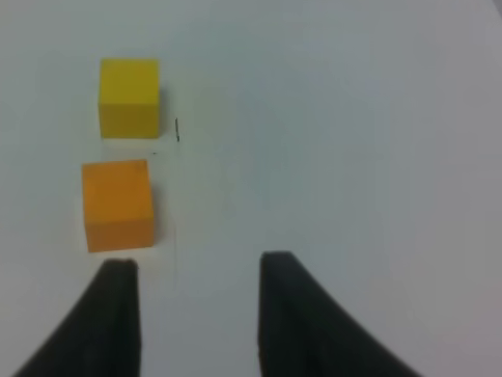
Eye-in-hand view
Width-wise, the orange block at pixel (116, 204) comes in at 1.5 inches.
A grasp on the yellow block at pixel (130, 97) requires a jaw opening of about 1.5 inches.
